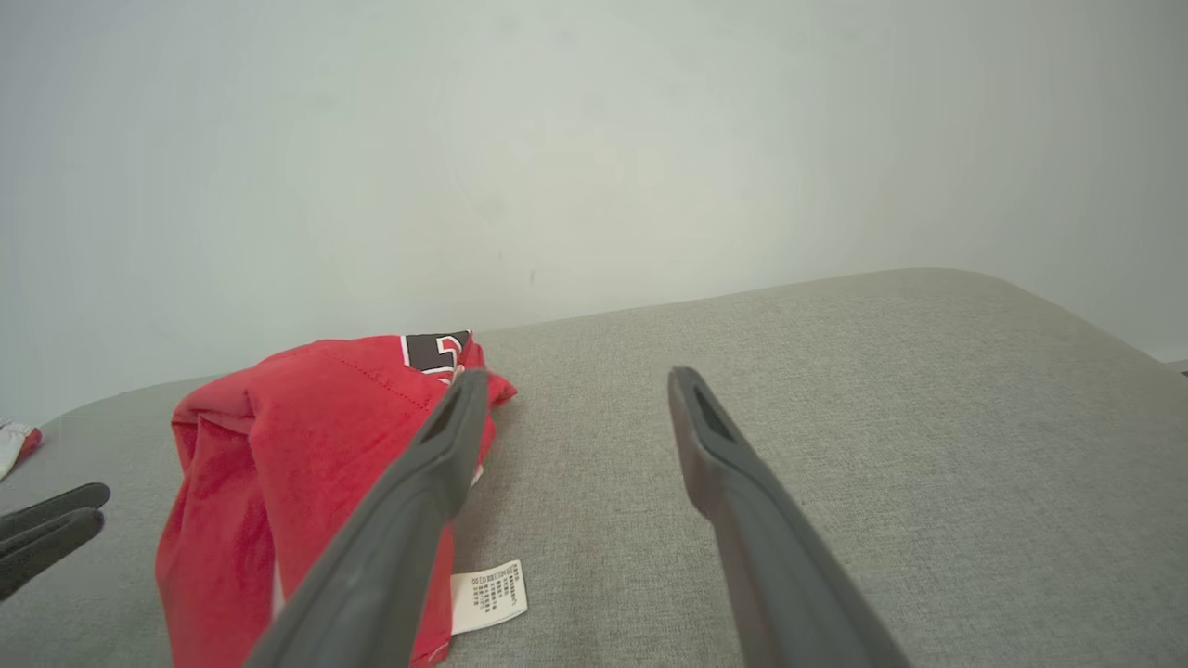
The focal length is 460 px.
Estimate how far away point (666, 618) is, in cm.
17.6
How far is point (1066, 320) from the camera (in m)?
0.311
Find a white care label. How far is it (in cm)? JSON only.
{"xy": [488, 595], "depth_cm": 19.5}
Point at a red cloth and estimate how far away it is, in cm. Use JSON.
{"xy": [294, 430], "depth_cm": 17.4}
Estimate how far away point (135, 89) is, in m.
0.491
